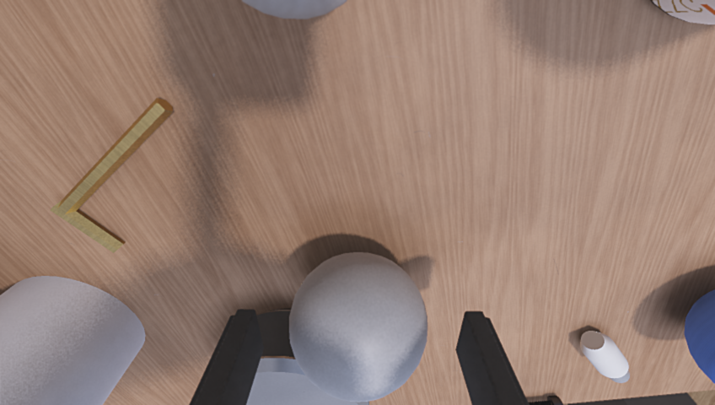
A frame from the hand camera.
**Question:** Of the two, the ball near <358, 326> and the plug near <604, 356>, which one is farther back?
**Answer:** The plug

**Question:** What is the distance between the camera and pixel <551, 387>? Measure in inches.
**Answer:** 7.9 inches

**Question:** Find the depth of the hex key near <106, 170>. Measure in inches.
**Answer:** 4.7 inches

